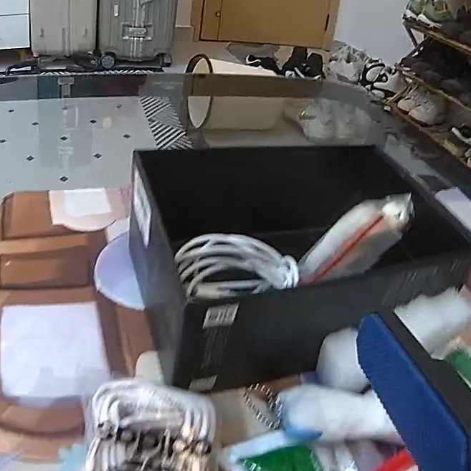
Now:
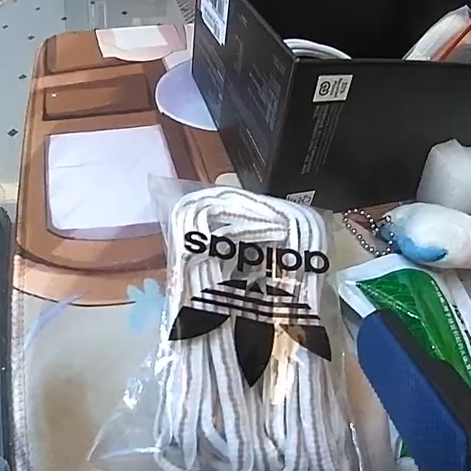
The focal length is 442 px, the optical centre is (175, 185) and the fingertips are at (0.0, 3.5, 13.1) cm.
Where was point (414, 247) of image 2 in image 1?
[293, 429]
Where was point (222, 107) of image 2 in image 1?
[149, 288]
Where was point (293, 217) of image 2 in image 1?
[188, 408]
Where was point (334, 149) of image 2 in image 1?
[232, 345]
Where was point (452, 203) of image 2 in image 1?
[340, 384]
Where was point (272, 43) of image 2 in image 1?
[170, 275]
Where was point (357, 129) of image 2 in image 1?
[254, 327]
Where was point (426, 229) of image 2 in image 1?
[304, 415]
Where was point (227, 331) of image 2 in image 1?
out of view
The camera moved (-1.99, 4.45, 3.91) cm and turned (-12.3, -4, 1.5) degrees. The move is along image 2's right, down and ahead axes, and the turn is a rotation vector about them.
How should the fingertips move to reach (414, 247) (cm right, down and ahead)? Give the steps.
Same point in image 1: (293, 429)
Lens distortion: too large to triangulate
Depth ≈ 14.0 cm
Right of the camera ≈ 8.5 cm
Down from the camera ≈ 2.2 cm
Offset = (right, down, depth) - fingertips = (8.5, 2.2, 14.0) - (0.0, 3.5, 13.1) = (8.5, -1.3, 0.9) cm
Is that point where the fingertips would close? no
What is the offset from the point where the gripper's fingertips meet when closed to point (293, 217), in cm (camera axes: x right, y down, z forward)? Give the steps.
Same point in image 1: (188, 408)
Lens distortion: too large to triangulate
Depth ≈ 14.3 cm
Right of the camera = (x - centre x) × depth / focal length = (293 - 175) × 14.3 / 442 = 3.8 cm
Down from the camera = (y - centre y) × depth / focal length = (217 - 185) × 14.3 / 442 = 1.0 cm
Offset = (right, down, depth) - fingertips = (3.8, 1.0, 14.3) - (0.0, 3.5, 13.1) = (3.8, -2.5, 1.2) cm
Is that point where the fingertips would close? no
